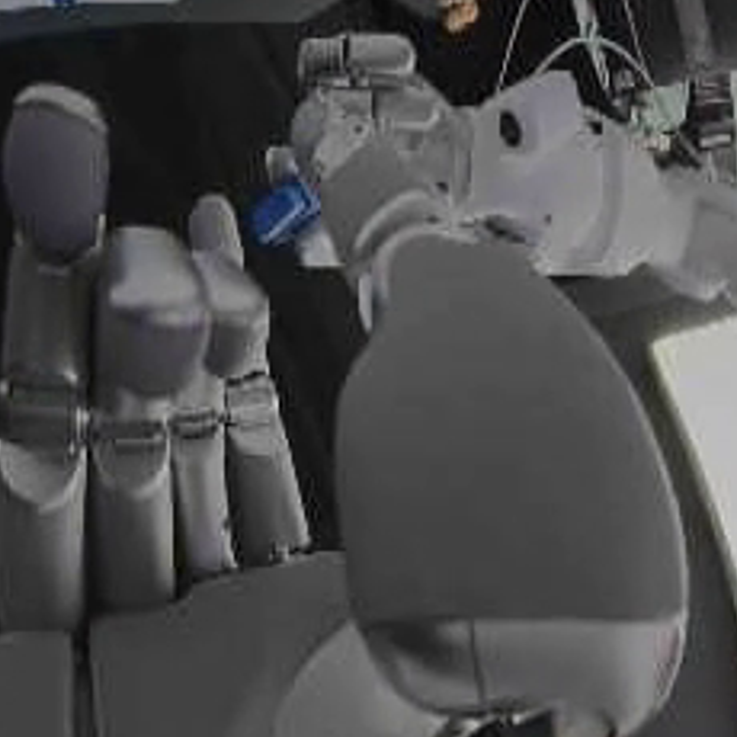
### How far is the spot at pixel (149, 81) from me, looking through this camera in mm?
795 mm.

### How far is the spot at pixel (190, 65) from me, looking through this camera in mm?
929 mm.

### Need depth of the spot at pixel (200, 81) from the camera. Use mm.
957 mm.

